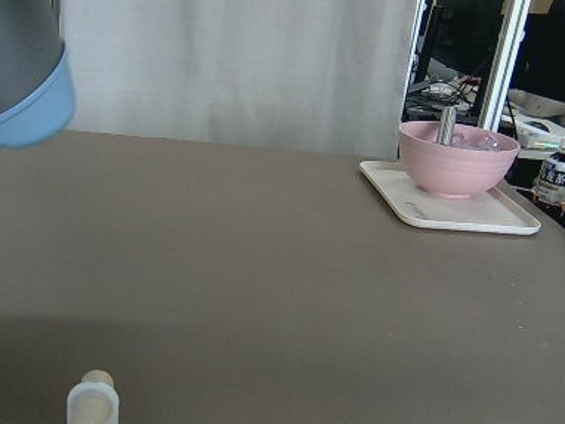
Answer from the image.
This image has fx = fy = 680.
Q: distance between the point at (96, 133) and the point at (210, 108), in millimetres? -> From the point at (96, 133) to the point at (210, 108) it is 679 mm.
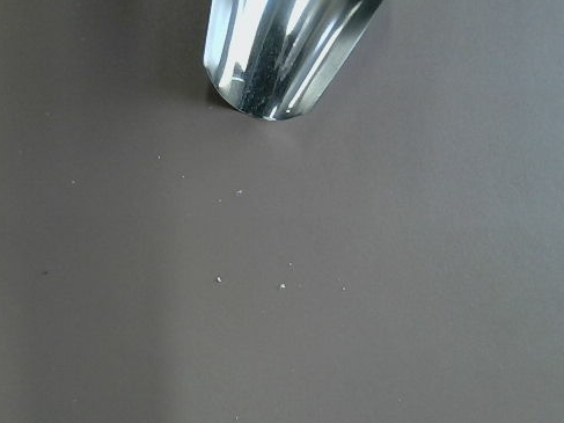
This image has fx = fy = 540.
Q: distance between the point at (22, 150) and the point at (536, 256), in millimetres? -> From the point at (22, 150) to the point at (536, 256) it is 322 mm.
